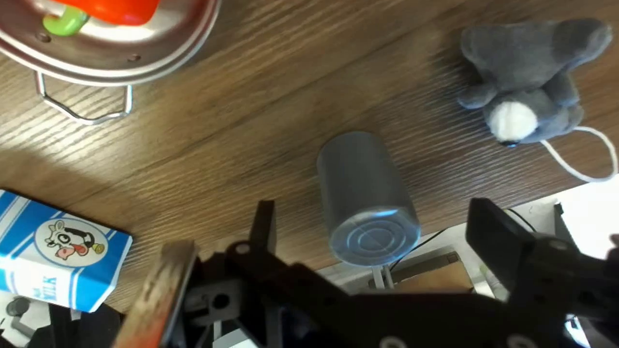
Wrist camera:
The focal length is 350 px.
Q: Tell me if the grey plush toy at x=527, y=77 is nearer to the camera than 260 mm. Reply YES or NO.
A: YES
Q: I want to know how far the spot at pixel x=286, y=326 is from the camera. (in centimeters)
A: Approximately 10.0 cm.
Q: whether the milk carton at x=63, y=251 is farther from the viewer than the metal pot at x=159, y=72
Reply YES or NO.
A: YES
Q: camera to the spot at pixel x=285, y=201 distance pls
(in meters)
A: 0.230 m from the camera.
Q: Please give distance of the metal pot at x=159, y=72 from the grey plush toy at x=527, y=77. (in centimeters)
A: They're about 15.9 cm apart.
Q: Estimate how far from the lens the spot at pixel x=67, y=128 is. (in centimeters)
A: Looks like 18.4 cm.
